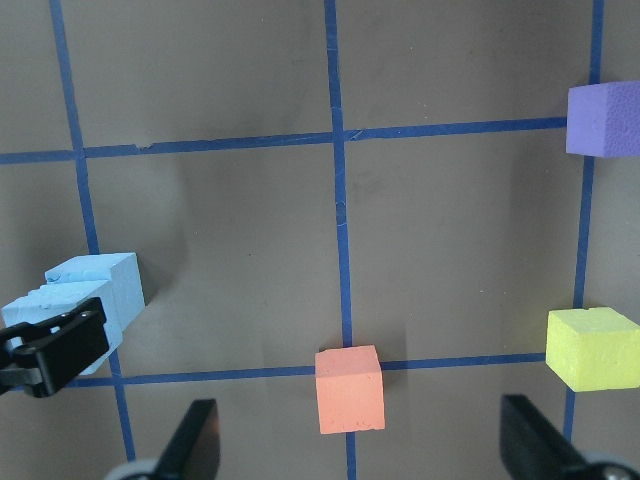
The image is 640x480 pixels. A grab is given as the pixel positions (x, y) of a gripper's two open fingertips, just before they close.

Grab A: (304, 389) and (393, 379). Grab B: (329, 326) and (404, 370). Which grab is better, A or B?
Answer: A

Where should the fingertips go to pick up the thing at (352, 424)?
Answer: [[307, 389], [390, 383]]

